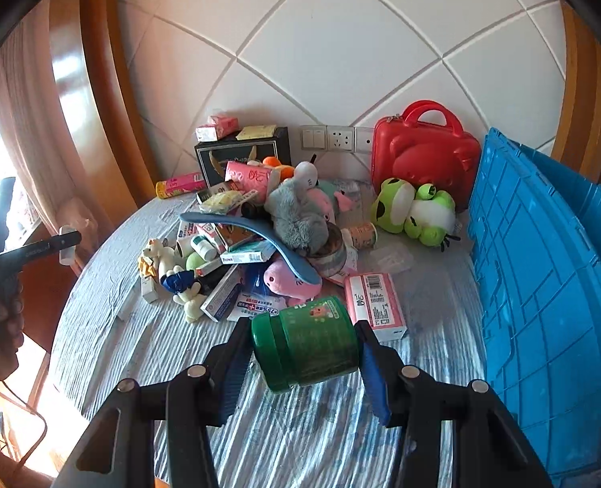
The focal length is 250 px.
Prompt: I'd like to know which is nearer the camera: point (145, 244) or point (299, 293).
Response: point (299, 293)

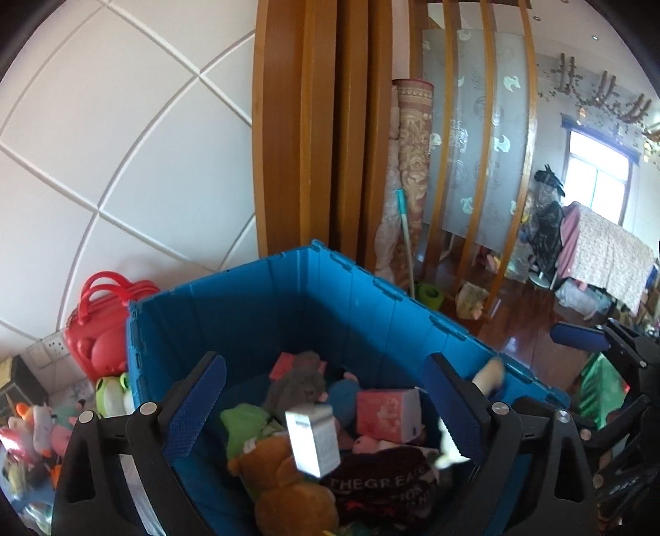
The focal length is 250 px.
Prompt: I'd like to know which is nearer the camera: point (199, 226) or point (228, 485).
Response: point (228, 485)

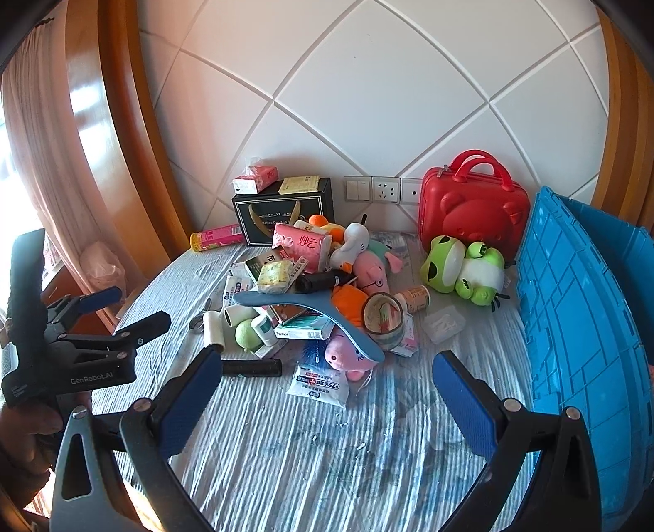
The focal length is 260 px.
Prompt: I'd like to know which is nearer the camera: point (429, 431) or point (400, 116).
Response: point (429, 431)

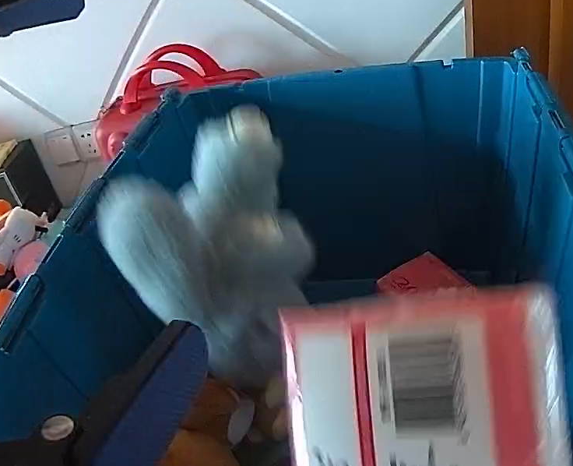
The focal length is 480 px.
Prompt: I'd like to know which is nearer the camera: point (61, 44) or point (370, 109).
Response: point (370, 109)

